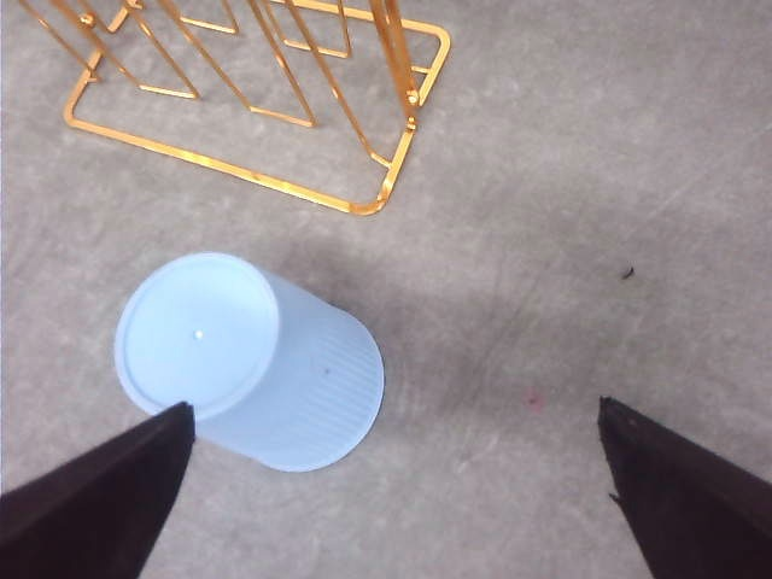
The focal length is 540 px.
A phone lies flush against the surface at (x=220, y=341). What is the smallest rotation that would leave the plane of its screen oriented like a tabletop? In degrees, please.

2 degrees

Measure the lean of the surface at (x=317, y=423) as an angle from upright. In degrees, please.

6 degrees

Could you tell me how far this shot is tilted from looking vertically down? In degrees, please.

21 degrees

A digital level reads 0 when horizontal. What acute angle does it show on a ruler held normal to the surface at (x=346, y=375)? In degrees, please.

6 degrees

